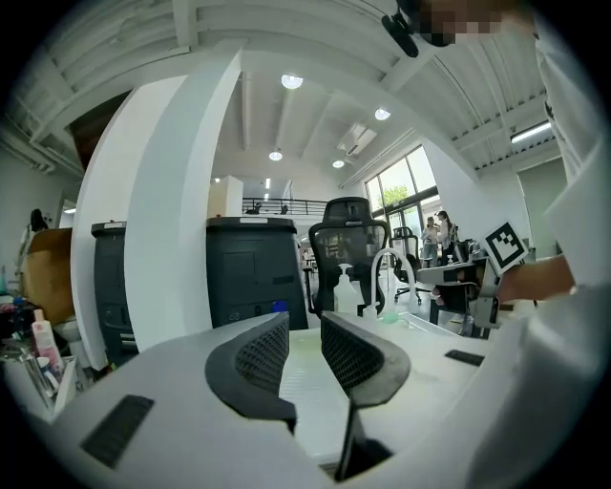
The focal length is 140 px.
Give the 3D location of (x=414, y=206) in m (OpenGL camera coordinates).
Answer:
(4.385, 1.471, -4.926)

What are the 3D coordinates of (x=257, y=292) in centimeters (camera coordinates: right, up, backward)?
(-24.5, -25.0, -68.5)

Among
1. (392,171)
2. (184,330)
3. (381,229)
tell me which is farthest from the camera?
(392,171)

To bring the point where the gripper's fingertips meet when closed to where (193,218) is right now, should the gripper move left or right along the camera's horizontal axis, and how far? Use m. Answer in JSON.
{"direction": "left", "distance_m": 0.422}

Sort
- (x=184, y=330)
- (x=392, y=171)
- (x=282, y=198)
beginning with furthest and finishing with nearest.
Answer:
(x=282, y=198) > (x=392, y=171) > (x=184, y=330)

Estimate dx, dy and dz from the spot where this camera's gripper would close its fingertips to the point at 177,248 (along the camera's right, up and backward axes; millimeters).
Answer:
(-386, 37, -231)

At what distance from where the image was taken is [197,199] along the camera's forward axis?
1.552 ft

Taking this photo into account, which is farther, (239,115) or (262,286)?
(239,115)

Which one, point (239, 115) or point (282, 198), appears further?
point (282, 198)

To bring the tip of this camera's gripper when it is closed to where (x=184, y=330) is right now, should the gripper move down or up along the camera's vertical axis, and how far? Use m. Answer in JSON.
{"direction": "down", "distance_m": 0.211}

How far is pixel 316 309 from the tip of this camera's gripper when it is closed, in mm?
938

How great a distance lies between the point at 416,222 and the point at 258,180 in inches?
285.17

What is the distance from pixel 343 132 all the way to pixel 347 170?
2.236 metres

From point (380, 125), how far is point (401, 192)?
3.032 meters

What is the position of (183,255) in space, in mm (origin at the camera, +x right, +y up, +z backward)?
(-387, -39, -377)

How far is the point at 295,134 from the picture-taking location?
5.561m

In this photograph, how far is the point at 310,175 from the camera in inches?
285.09

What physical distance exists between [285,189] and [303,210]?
1387 millimetres

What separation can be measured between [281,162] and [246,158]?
1.703 m

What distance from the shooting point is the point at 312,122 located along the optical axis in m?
5.000

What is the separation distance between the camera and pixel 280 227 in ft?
2.499

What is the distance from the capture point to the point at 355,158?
253.82 inches

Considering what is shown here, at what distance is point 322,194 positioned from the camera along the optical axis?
296.24 inches

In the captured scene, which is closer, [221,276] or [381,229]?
[221,276]

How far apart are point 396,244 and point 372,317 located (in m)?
2.055

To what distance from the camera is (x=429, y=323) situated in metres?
0.429

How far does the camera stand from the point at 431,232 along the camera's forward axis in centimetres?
317.3
